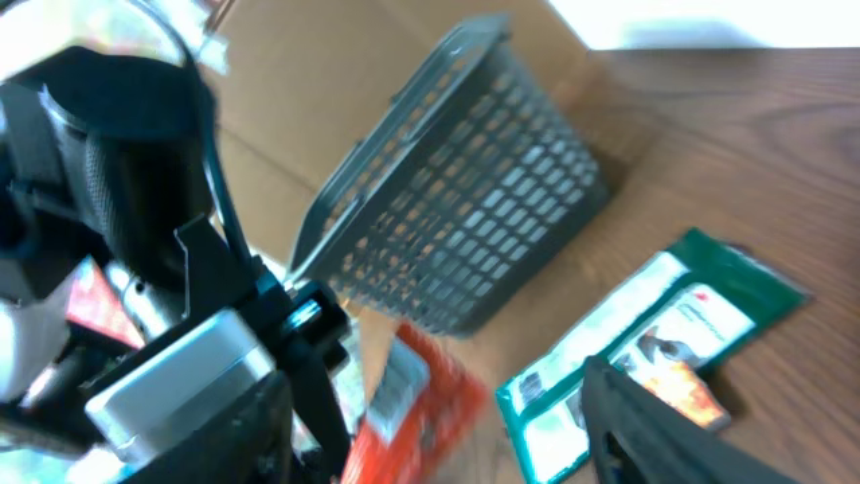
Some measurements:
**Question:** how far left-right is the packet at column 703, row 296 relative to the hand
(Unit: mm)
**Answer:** right by 253 mm

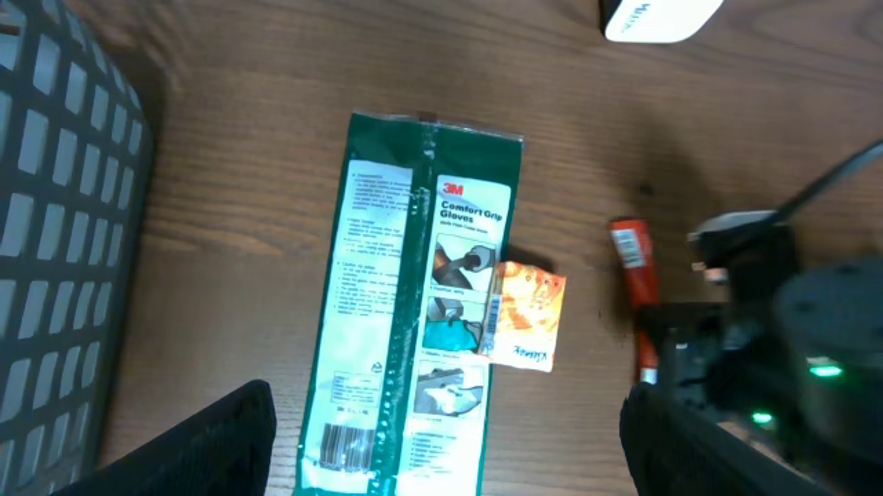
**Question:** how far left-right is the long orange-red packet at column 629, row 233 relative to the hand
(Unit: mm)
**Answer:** right by 154 mm

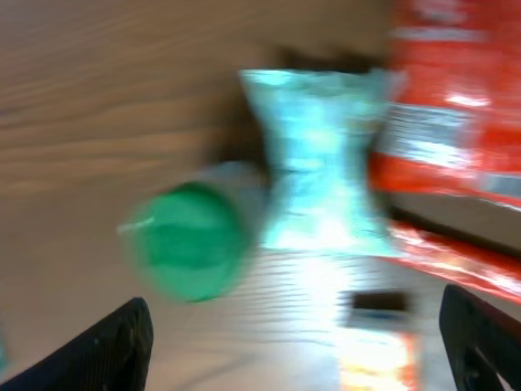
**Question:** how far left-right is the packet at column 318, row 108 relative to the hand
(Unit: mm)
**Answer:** right by 17 mm

